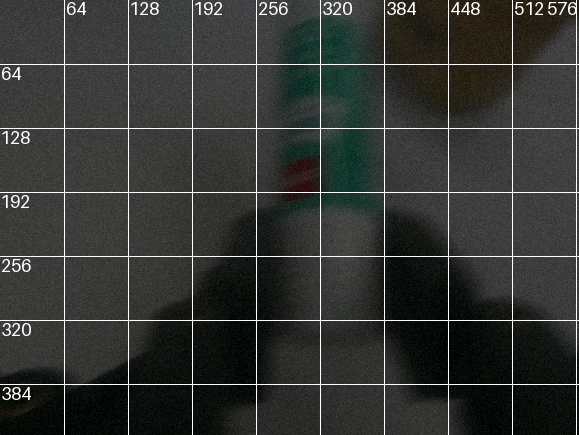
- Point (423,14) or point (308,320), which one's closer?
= point (308,320)
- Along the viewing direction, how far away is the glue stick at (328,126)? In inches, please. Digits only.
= 3.5
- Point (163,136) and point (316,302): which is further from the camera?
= point (163,136)
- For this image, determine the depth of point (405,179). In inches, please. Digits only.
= 7.8
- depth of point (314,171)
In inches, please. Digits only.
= 3.3
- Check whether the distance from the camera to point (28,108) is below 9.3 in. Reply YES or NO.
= YES
